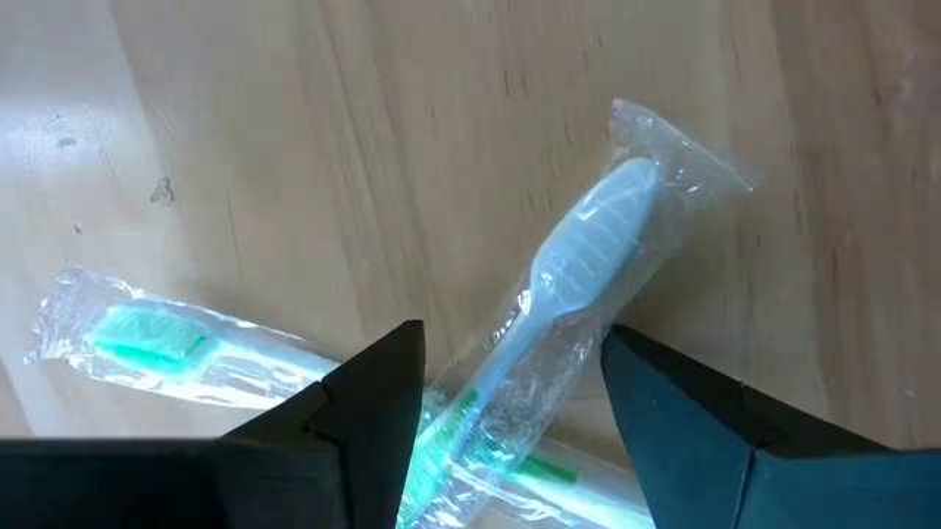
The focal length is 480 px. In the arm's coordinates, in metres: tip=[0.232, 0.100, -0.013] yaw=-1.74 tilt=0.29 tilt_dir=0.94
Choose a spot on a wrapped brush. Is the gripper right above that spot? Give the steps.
Wrapped brush: pixel (566, 318)
Spot straight below the gripper: (517, 351)
Offset right in the image ≈ 0.012 m
Offset up in the image ≈ 0.015 m
Image right, in the arm's axes = (cos(yaw), sin(yaw)) = (cos(-1.74), sin(-1.74)) = (-0.168, -0.986)
Image up, in the arm's axes = (-sin(yaw), cos(yaw)) = (0.986, -0.168)
Move = offset right × image right + offset up × image up = 0.012 × (-0.168, -0.986) + 0.015 × (0.986, -0.168) = (0.013, -0.014) m
New position = tip + move = (0.232, 0.100) + (0.013, -0.014) = (0.245, 0.086) m
Distance to move = √(0.013² + (-0.014)²) = 0.019 m
Lined up (within 0.02 m)? 0.019 < 0.02, so yes
